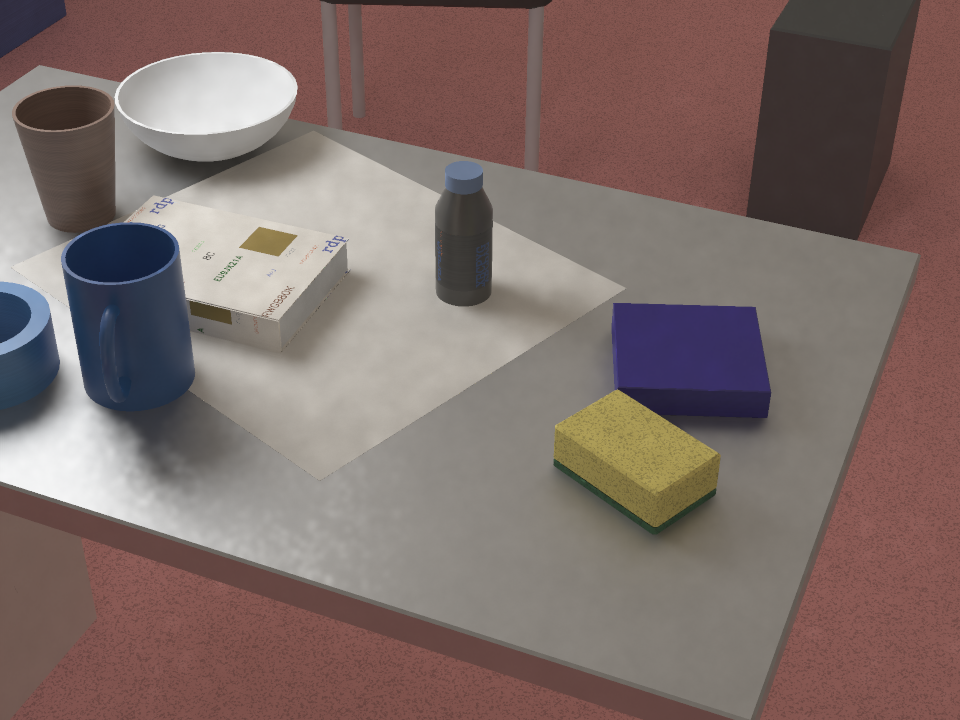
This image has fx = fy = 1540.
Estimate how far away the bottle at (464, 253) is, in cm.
127.4
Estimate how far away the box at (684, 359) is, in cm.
115.5
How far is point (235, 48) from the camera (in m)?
3.64
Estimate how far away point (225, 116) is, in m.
1.51
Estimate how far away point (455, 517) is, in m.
1.05
